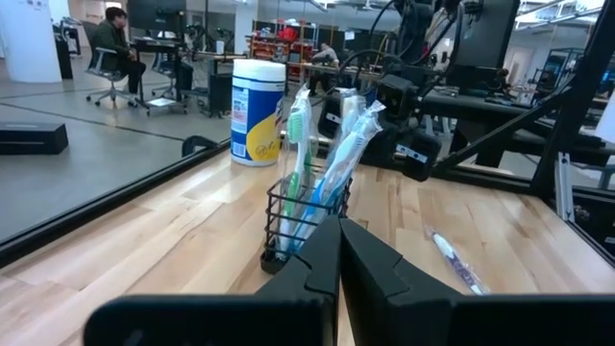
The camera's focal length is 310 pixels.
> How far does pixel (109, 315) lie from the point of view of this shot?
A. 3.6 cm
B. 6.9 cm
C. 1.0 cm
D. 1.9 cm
A
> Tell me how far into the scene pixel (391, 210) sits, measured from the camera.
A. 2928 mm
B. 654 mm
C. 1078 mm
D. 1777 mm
B
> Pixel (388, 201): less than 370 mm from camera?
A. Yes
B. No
B
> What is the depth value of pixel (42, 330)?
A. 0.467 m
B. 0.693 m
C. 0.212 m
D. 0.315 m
D
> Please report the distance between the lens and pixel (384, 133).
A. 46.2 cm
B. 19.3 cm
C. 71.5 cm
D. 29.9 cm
A
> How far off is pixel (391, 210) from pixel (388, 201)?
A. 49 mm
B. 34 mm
A
